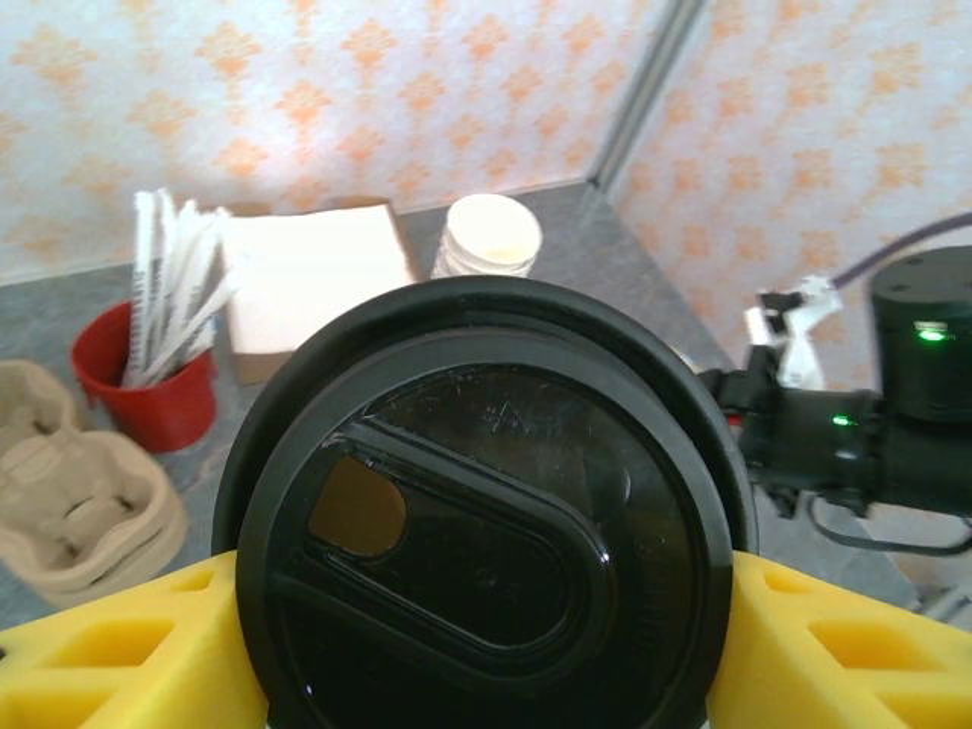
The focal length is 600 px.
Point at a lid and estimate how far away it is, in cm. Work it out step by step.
Location: (488, 535)
Opposite edges: (219, 502), (749, 502)
Span in pixels = 749 - 219 = 530 px
Physical span ≈ 8.0 cm
Depth = focal length · physical span / span in pixels = 600 · 8.0 / 530 = 9.1 cm
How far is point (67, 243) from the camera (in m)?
0.646
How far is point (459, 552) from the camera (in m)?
0.086
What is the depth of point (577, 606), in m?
0.086
